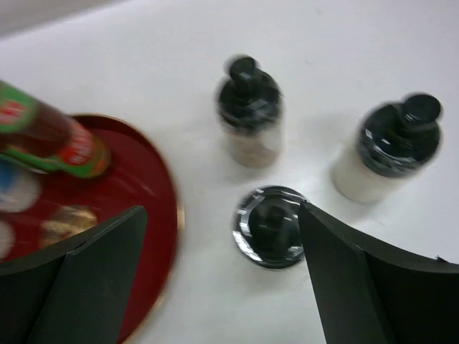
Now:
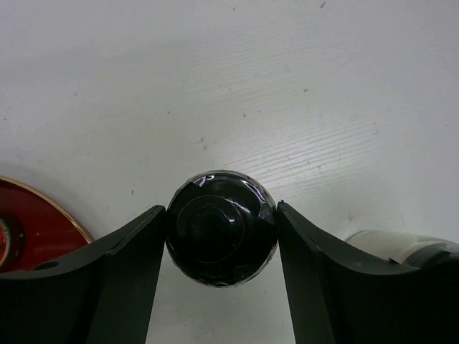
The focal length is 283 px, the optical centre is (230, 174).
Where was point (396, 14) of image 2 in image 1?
[372, 12]
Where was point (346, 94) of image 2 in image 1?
[336, 63]
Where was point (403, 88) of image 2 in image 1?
[378, 57]
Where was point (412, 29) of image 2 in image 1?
[383, 20]
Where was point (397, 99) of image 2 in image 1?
[374, 64]
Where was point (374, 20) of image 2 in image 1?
[355, 17]
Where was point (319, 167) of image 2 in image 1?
[318, 109]
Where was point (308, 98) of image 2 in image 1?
[310, 66]
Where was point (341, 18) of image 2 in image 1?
[332, 17]
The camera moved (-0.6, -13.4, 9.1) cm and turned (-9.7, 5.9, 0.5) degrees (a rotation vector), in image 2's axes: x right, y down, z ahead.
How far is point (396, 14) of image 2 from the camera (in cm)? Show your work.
Match in image 1: (372, 12)
Lens distortion: small
With the camera's turn undone = (372, 12) rotated by (9.7, -5.9, -0.5) degrees = (350, -50)
Parallax in y = -50 − 14 = -64 px
Pixels from centre = -50 − 174 = -224 px
Depth = (focal length × move down − pixels from centre × move ahead) / parallax = (283 × (-13.4) − (-224) × 9.1) / (-64) = (-3792.2 − (-2038.4)) / (-64) = -1753.8 / (-64) = 27.4 cm
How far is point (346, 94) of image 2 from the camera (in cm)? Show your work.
Match in image 1: (336, 63)
Lens distortion: small
With the camera's turn undone = (336, 63) rotated by (9.7, -5.9, -0.5) degrees = (310, 7)
Parallax in y = 7 − 94 = -87 px
Pixels from centre = 7 − 174 = -167 px
Depth = (focal length × move down − pixels from centre × move ahead) / parallax = (283 × (-13.4) − (-167) × 9.1) / (-87) = (-3792.2 − (-1519.7)) / (-87) = -2272.5 / (-87) = 26.1 cm
